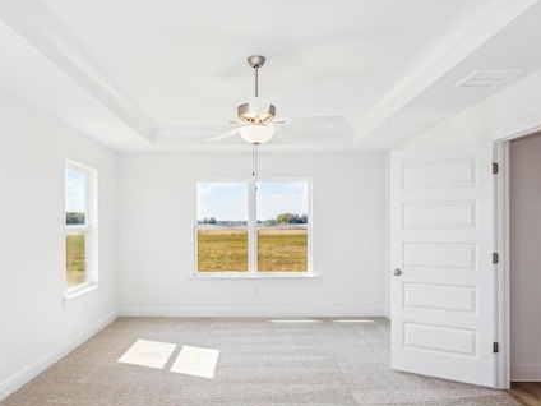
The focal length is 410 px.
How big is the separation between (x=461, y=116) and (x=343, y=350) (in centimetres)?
262

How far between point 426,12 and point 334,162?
141 inches

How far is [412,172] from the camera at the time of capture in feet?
12.6

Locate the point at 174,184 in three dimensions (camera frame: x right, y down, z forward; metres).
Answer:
(-1.41, -0.26, 5.92)

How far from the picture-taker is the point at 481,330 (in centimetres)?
343

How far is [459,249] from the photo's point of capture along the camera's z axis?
3552 millimetres

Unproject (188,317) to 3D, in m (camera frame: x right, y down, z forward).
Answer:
(-1.19, 1.66, 5.78)

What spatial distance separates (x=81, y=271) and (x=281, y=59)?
347 centimetres

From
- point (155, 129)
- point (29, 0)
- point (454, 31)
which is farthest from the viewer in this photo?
point (155, 129)

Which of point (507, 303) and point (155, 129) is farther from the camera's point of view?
point (155, 129)

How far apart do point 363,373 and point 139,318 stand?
3344 mm

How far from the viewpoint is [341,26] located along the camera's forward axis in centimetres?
268

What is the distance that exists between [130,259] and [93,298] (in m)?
1.04

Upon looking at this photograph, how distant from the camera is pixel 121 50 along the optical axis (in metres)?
2.97

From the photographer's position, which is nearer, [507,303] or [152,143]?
[507,303]

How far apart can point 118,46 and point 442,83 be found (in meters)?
2.37

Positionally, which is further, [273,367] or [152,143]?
[152,143]

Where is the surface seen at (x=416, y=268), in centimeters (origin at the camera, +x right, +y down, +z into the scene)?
(132, 60, 377)

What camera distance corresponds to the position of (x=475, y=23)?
254cm

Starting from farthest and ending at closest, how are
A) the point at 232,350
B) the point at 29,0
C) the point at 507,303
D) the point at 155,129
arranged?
the point at 155,129, the point at 232,350, the point at 507,303, the point at 29,0

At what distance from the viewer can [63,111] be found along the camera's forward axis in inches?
146

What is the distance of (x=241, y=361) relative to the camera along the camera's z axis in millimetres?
3936

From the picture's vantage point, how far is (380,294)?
6015 millimetres
